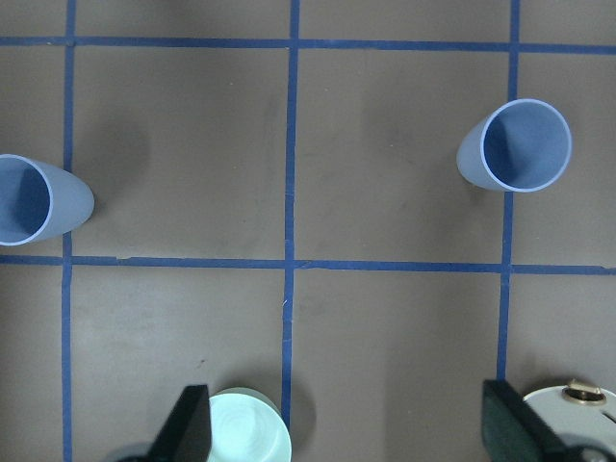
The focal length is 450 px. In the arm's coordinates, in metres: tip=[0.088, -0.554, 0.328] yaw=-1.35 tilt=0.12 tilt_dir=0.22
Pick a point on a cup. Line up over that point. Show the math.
Cup: at (59, 192)
Where the gripper would land: (324, 289)
Error right in the picture: about -0.240 m
Error up in the picture: about 0.103 m
Picture right, in the arm's axes = (cos(yaw), sin(yaw)) = (cos(-1.35), sin(-1.35)) = (0.219, -0.976)
Picture up, in the arm's axes = (-sin(yaw), cos(yaw)) = (0.976, 0.219)
Move = error right * picture right + error up * picture up = -0.240 * (0.219, -0.976) + 0.103 * (0.976, 0.219) = (0.048, 0.257) m
Goal = tip + move = (0.088, -0.554) + (0.048, 0.257) = (0.136, -0.297) m
Length of the move = sqrt(0.048^2 + 0.257^2) = 0.261 m
Lined up already (within 0.02 m)? 0.261 >= 0.02, so no
